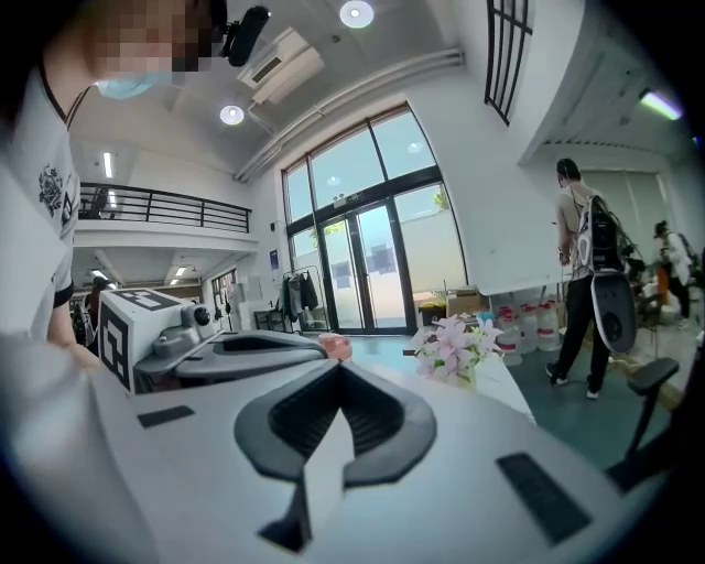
| point (x=394, y=240) distance from lens | 266 cm |
| point (x=412, y=334)/the pink cup seen at (x=337, y=346) farther from lens | point (x=412, y=334) |
| far object point (x=378, y=197) vs point (x=335, y=299) | point (x=335, y=299) |
| point (x=340, y=250) z-depth | 318 cm |
| point (x=322, y=252) camera range | 331 cm |
